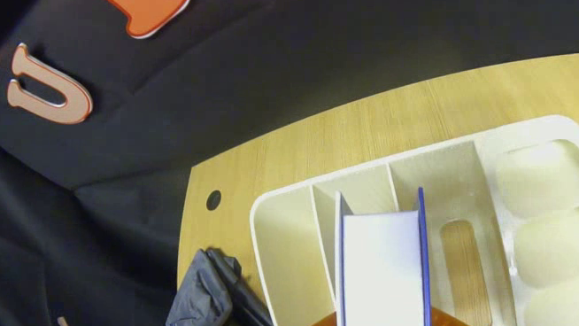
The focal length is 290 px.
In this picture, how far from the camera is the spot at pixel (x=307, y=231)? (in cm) 36.6
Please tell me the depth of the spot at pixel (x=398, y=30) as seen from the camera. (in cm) 35.2
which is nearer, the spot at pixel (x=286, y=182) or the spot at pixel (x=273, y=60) spot at pixel (x=273, y=60)
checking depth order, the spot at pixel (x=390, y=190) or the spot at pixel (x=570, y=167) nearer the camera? spot at pixel (x=570, y=167)
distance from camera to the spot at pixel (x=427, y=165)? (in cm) 22.7
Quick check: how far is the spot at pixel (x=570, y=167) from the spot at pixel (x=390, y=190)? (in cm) 16.5
